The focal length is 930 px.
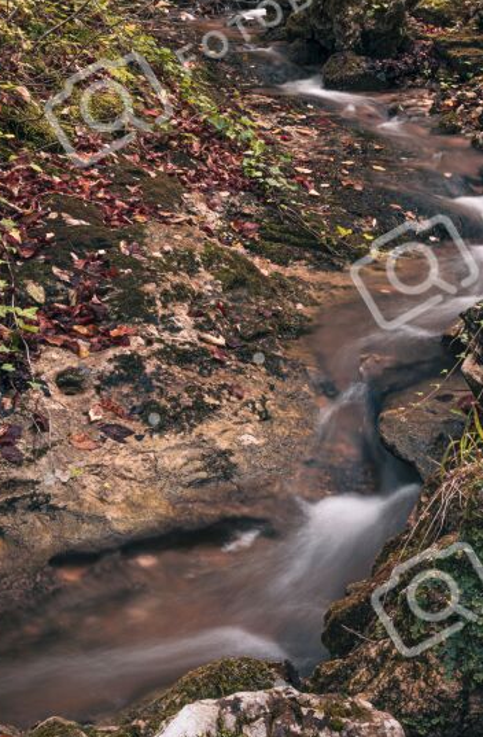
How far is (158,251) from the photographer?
653 cm

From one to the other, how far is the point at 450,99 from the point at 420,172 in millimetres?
1723

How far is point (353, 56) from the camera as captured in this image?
36.5 feet

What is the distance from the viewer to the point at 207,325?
20.7ft

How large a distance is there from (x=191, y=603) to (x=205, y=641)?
23cm

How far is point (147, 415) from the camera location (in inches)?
224

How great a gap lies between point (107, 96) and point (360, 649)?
5251 mm

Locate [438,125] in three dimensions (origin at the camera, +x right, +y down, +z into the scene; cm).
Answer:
(219, -269, 1001)

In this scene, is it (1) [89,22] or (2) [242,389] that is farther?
(1) [89,22]

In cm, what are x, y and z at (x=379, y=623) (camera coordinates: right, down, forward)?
(56, 101, 393)

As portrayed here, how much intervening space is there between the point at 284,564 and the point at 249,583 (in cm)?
24

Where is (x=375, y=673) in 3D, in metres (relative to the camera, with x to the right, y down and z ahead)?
(0.51, 1.14, 3.74)

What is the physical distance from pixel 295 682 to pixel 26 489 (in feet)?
5.81

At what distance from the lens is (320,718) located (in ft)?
10.8

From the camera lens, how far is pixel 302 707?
3301 mm

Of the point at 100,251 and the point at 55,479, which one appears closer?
the point at 55,479

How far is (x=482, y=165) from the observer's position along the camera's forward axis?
29.8 feet

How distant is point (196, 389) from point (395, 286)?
2259mm

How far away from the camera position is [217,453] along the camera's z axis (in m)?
5.70

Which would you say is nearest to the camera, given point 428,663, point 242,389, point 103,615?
point 428,663

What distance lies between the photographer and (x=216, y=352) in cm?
621

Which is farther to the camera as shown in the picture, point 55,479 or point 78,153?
point 78,153

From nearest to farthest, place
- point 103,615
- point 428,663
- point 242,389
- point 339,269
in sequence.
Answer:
point 428,663
point 103,615
point 242,389
point 339,269
